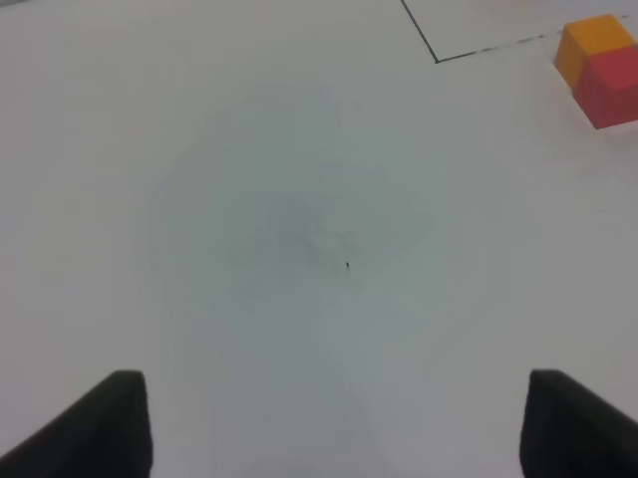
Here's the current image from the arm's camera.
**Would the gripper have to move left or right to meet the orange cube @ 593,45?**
Right

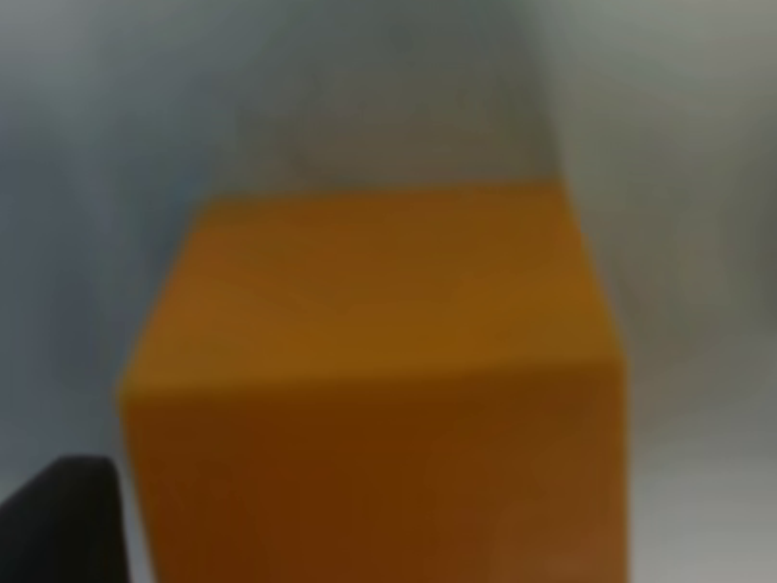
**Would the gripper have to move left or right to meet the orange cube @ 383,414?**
Left

